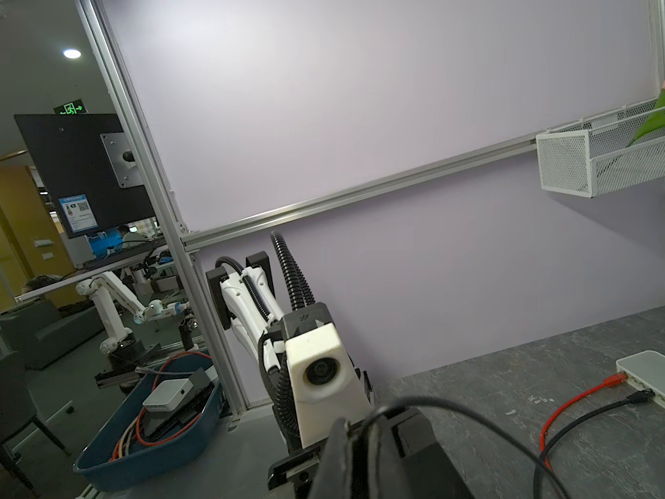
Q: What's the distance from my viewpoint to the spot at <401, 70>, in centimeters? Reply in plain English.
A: Looking through the camera, the spot at <401, 70> is about 61.9 centimeters away.
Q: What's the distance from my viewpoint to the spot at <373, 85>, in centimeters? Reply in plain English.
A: Looking through the camera, the spot at <373, 85> is about 62.7 centimeters away.
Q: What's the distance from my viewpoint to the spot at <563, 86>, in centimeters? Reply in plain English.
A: Looking through the camera, the spot at <563, 86> is about 60.5 centimeters away.
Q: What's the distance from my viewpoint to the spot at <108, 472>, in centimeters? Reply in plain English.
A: Looking through the camera, the spot at <108, 472> is about 63.4 centimeters away.
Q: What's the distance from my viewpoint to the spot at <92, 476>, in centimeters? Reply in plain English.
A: Looking through the camera, the spot at <92, 476> is about 63.4 centimeters away.
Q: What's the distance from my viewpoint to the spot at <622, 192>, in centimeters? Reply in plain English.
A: Looking through the camera, the spot at <622, 192> is about 64.0 centimeters away.
